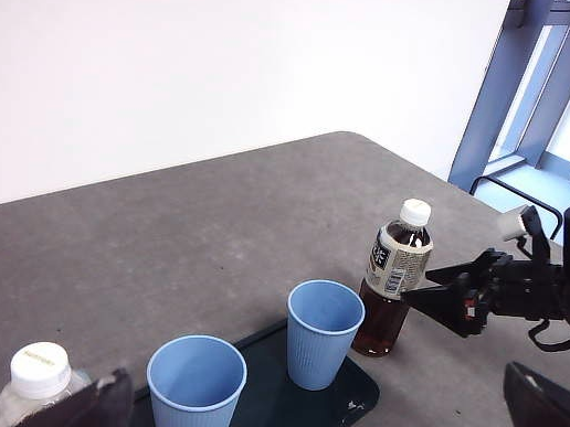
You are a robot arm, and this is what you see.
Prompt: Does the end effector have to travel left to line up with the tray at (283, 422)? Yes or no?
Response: yes

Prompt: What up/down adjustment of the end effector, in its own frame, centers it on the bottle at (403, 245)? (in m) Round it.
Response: down by 0.10

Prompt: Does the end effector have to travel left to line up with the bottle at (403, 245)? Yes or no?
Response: no

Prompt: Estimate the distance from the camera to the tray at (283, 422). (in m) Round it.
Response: 0.54

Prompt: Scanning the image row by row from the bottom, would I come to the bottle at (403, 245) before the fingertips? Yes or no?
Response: no

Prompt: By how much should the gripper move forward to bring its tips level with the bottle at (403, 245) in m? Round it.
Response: 0.41

